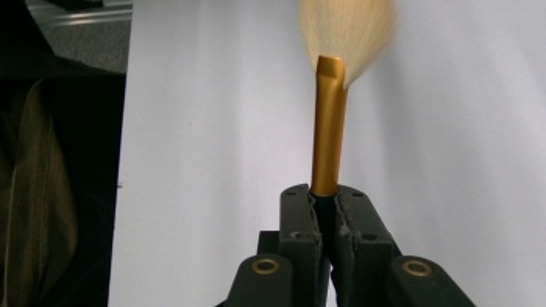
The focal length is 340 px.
How long is the gold ferrule at (331,91) please? Give it in metres. Use a full sentence. Measured along its longest side, the gold ferrule at (331,91) is about 0.03 meters.
Camera distance of the gold ferrule at (331,91)? Give it in metres. Use a full sentence. The estimated depth of the gold ferrule at (331,91) from the camera is 0.08 meters.
